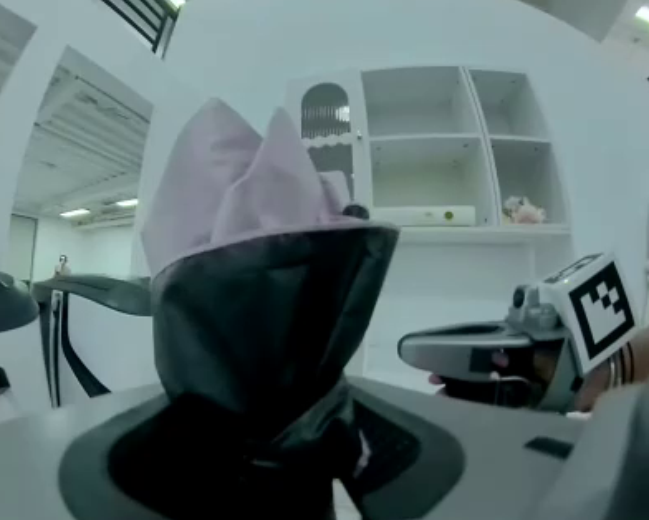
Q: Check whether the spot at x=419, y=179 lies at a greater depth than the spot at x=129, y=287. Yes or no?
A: yes
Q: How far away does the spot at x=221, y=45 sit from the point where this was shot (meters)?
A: 1.300 m
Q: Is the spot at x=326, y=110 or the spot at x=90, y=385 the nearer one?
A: the spot at x=90, y=385
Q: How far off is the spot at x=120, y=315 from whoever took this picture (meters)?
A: 0.584 m
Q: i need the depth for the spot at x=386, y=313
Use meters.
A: 1.010 m
